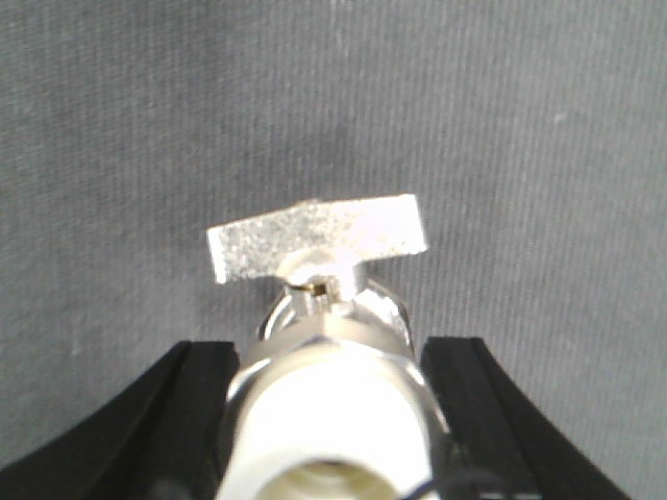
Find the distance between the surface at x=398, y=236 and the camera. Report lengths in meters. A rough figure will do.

0.12

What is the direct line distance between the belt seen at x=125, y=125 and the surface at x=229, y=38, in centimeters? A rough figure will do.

4

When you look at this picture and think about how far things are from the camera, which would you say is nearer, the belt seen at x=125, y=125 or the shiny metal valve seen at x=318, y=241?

shiny metal valve

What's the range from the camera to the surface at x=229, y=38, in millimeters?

149

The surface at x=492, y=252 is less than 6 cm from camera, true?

no

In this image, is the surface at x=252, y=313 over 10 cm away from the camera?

yes

